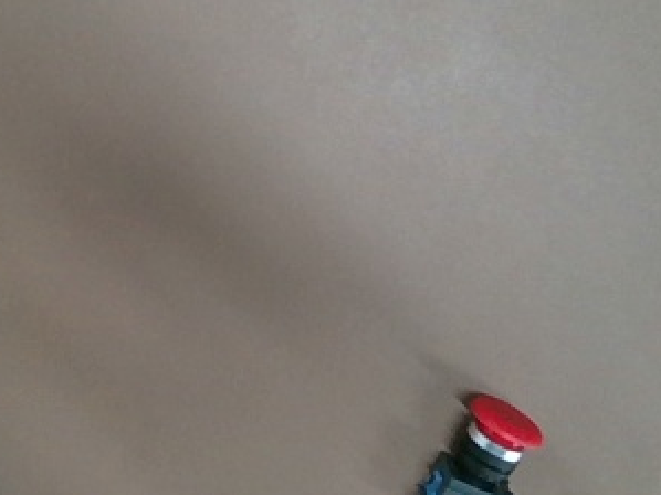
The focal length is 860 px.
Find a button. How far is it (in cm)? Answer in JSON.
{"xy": [502, 420], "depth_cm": 42.7}
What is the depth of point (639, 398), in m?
0.442
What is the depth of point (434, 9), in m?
0.422
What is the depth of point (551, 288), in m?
0.438
